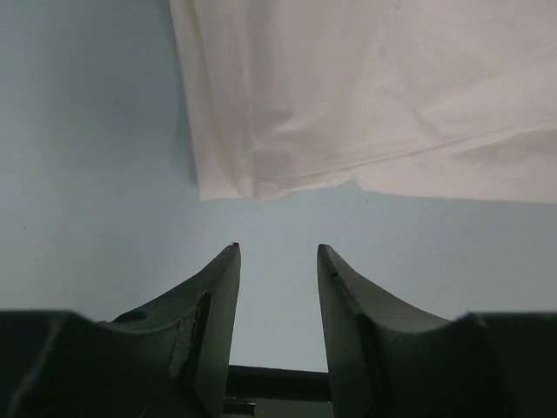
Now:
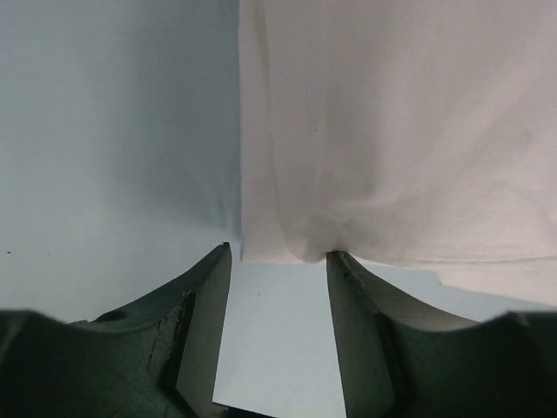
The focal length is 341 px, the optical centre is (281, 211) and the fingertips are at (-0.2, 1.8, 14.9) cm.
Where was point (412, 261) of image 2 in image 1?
[335, 171]
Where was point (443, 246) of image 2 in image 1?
[353, 152]
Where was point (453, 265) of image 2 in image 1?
[365, 166]
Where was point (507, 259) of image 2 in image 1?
[401, 154]
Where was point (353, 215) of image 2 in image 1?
[281, 141]
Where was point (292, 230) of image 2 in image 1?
[237, 168]
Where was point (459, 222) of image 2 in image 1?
[359, 129]
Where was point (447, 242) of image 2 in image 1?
[355, 148]
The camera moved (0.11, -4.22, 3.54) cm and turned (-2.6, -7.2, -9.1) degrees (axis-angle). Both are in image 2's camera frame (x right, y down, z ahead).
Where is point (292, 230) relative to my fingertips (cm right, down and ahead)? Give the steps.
In image 1: (237, 168)
Lens distortion: small
Corrected for the turn = (237, 168) rotated by (2.6, 7.2, 9.1) degrees = (288, 150)
Shift in y = 150 - 230 = -80 px
Pixels from centre = 150 - 211 = -61 px
Depth = (focal length * move down - pixels from centre * move ahead) / shift = (341 * (-4.22) - (-61) * 3.54) / (-80) = (-1439.02 - (-215.94)) / (-80) = -1223.08 / (-80) = 15.3 cm
Right of the camera = (x - centre x) * depth / focal length = (292 - 281) * 15.3 / 341 = 0.5 cm
Down from the camera = (y - centre y) * depth / focal length = (230 - 211) * 15.3 / 341 = 0.9 cm
Offset = (right, down, depth) - fingertips = (0.5, 0.9, 15.3) - (-0.2, 1.8, 14.9) = (0.7, -0.9, 0.4) cm
If I closed now, would that point be between the fingertips? maybe
